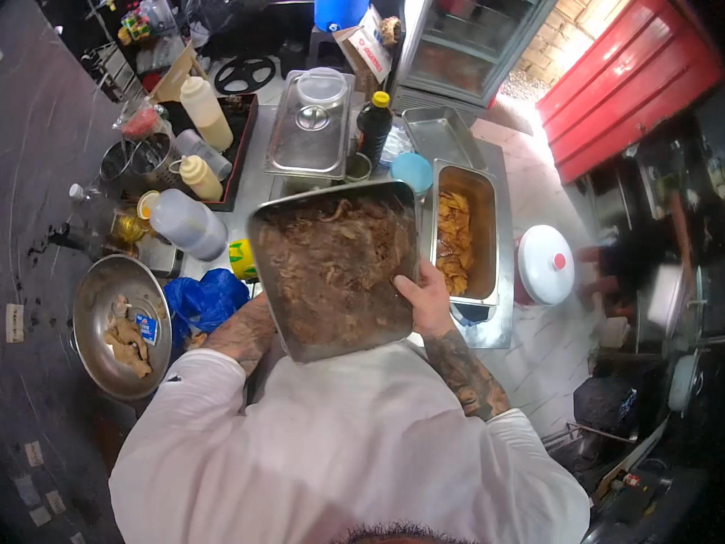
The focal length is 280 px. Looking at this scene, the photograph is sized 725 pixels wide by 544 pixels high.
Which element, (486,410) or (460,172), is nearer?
(486,410)

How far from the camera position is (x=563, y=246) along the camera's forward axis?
794mm

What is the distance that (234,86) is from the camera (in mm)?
1497

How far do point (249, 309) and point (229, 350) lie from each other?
0.291ft

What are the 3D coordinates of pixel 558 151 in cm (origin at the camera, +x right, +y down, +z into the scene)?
(170.0, -99.1, 177.3)

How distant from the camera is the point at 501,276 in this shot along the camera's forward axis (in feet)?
2.323

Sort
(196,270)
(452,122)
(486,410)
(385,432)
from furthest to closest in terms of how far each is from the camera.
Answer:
1. (452,122)
2. (196,270)
3. (486,410)
4. (385,432)

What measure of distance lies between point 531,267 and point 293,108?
2.666 ft

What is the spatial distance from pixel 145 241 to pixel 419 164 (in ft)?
2.573

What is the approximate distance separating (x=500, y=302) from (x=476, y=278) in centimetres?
11.6

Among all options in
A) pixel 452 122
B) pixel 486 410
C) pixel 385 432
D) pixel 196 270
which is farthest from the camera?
pixel 452 122

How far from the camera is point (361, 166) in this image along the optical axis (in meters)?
0.620

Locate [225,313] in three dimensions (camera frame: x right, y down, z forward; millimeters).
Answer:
(-275, 86, 508)

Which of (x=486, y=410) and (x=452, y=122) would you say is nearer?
(x=486, y=410)

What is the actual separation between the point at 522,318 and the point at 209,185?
71.46 inches

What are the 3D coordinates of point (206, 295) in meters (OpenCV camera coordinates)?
(-0.311, 0.051, 0.493)

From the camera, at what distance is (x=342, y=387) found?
305 millimetres

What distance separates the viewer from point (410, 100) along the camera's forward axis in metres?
1.530

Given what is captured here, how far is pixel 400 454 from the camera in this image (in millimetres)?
230

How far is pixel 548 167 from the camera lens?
179.9 cm

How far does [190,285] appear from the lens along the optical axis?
480mm

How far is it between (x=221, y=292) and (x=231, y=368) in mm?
224

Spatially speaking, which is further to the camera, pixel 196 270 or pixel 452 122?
pixel 452 122
